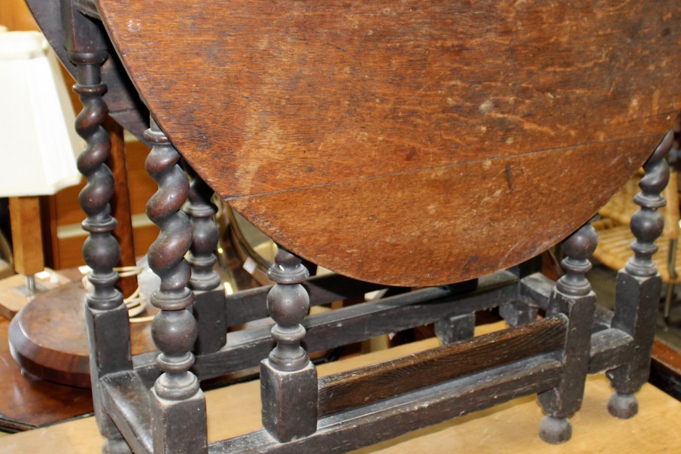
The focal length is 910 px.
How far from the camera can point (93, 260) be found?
4.90 feet

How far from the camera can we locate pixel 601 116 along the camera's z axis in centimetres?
141

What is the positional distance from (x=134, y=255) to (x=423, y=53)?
1.00 m

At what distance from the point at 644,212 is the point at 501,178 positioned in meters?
0.39

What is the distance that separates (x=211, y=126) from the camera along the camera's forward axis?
44.1 inches

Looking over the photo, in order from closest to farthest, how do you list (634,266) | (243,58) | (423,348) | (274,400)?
(243,58) → (274,400) → (634,266) → (423,348)

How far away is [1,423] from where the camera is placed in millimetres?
1700

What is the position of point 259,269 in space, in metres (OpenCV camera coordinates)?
(-0.18, 0.10, 2.09)

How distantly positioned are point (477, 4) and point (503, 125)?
192 mm

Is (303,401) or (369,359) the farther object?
(369,359)

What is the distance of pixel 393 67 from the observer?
1.19m

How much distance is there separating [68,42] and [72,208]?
125cm

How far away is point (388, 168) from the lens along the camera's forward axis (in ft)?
4.12

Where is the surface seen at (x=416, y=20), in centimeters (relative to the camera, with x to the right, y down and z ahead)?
(10, -27, 118)

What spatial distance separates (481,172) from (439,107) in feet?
0.46

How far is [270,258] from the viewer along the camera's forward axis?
218cm

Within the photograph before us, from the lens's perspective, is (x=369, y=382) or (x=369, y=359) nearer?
(x=369, y=382)

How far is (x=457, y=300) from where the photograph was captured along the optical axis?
177 centimetres

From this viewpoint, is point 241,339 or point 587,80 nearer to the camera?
point 587,80

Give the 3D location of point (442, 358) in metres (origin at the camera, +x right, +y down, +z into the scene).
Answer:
(0.16, 0.21, 1.44)

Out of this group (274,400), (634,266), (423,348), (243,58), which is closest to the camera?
(243,58)

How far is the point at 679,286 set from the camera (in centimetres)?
388

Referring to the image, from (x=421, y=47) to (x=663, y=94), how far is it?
0.51 metres
